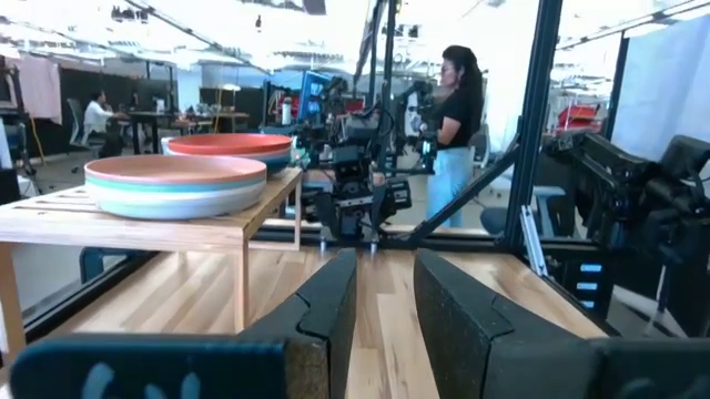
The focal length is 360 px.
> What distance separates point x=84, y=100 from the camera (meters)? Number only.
4.245
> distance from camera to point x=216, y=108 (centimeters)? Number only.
450.2
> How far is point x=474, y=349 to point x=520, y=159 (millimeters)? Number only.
773
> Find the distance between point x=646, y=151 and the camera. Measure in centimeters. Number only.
226.6
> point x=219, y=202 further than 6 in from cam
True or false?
true
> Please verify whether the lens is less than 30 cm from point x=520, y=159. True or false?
false
